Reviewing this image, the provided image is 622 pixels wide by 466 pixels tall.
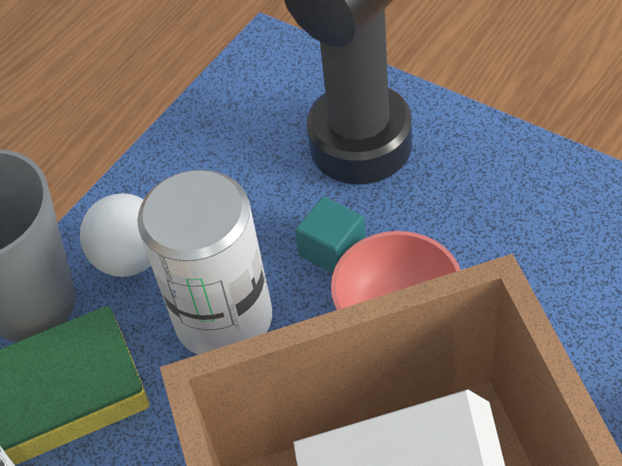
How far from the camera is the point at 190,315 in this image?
25.92 inches

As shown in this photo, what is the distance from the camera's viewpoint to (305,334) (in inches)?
22.44

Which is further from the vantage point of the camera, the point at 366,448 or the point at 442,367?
the point at 442,367

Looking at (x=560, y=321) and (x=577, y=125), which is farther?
(x=577, y=125)

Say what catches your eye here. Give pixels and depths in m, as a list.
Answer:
- can (206, 259): 0.608 m
- cube (328, 233): 0.714 m

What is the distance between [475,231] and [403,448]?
0.276 m

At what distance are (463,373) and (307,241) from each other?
14.1cm

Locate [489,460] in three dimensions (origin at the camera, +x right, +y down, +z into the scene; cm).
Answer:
(8.1, 10.3, 48.8)

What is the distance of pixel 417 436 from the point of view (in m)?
0.498

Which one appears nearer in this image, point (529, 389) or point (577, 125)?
point (529, 389)

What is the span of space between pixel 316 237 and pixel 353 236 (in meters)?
0.026

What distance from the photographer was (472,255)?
0.735 metres

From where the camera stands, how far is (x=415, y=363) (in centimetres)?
62.5

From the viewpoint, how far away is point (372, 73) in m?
0.710

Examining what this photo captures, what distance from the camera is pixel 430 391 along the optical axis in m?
0.659

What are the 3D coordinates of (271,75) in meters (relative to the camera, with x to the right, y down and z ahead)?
(-0.031, -0.124, 0.851)

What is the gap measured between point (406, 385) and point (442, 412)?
0.481 ft

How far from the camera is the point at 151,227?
618mm
